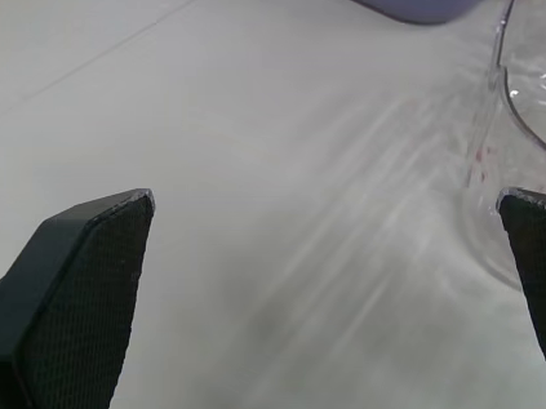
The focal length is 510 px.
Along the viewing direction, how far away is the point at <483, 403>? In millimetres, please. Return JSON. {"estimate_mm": 170}
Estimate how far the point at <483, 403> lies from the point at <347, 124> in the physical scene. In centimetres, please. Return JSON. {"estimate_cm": 13.7}
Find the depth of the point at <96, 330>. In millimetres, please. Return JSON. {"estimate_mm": 73}
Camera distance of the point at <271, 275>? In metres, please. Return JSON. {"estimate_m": 0.202}
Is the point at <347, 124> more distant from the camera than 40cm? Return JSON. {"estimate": false}
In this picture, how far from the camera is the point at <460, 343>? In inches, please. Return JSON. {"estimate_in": 7.3}
